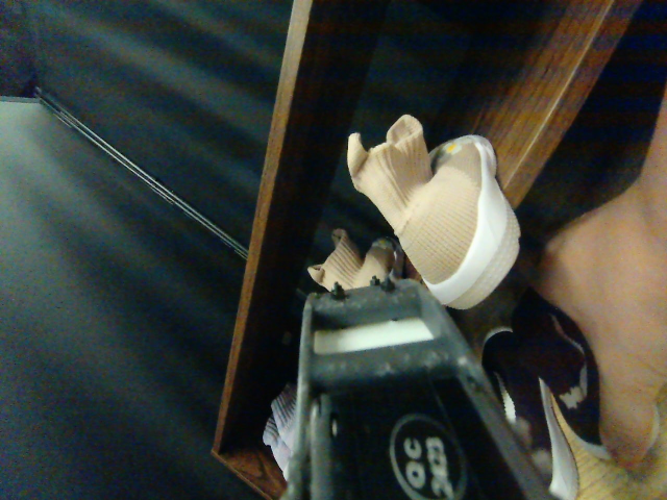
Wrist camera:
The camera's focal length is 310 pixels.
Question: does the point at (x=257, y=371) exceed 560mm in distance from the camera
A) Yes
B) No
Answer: B) No

